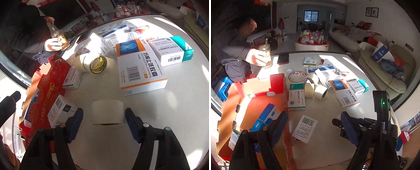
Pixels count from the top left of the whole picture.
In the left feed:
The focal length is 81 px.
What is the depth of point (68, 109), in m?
0.143
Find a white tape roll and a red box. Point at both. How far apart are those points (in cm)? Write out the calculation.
White tape roll: at (107, 112), depth ≈ 9.2 cm
Red box: at (52, 78), depth ≈ 17.6 cm
Gap across the image ≈ 14.7 cm
Depth gap = 17.6 - 9.2 = 8.4 cm
Straight-line distance = √(gap across the image² + depth gap²) = √(14.7² + 8.4²) = 16.9 cm
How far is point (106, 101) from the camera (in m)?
0.096
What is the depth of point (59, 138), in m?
0.054
